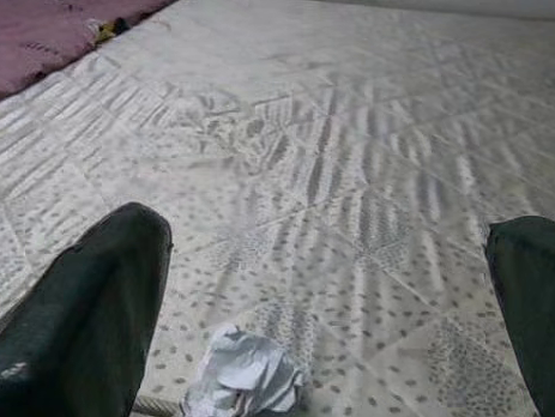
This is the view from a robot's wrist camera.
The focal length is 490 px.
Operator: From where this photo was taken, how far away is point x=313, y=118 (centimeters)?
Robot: 76.9
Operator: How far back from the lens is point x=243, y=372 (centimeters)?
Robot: 35.2
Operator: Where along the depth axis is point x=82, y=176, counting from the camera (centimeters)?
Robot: 62.3
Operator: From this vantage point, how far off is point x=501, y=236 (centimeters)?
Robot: 9.7
